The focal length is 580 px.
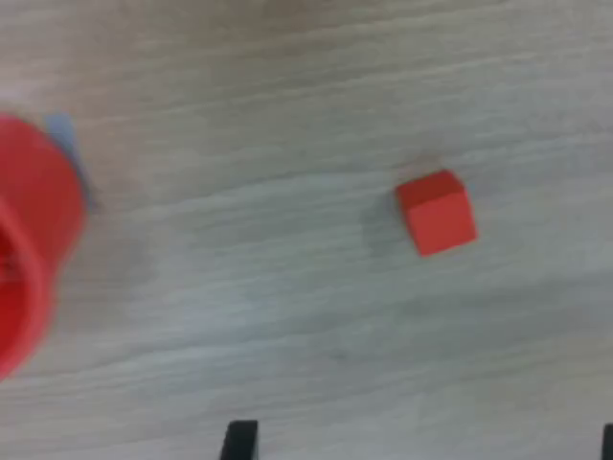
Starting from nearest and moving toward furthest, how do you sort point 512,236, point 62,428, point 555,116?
point 555,116 < point 512,236 < point 62,428

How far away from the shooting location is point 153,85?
0.778 feet

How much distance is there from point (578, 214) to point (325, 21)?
0.15 m

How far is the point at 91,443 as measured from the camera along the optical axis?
31.5cm

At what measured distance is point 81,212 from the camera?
25.1 cm

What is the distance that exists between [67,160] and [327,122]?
4.31 inches

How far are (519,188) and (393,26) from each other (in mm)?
95

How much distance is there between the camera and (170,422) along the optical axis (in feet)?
1.03

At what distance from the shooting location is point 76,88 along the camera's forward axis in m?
0.24

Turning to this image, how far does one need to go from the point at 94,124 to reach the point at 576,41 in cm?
20.0

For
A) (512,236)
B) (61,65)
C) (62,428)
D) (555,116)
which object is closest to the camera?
(61,65)

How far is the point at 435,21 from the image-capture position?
0.771 feet

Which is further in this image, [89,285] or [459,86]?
[89,285]

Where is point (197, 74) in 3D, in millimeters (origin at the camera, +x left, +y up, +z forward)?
(43, 63, 237)

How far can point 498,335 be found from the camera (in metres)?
0.30

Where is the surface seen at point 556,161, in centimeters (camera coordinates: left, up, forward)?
(-11.2, 3.2, 26.5)

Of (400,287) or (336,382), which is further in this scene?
(336,382)

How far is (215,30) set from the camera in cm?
23.0

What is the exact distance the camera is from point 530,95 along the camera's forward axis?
25.1 centimetres

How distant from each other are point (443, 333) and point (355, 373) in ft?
0.17

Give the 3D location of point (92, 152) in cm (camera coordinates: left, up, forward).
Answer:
(8.9, 3.3, 24.7)

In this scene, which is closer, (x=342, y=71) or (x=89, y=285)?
(x=342, y=71)
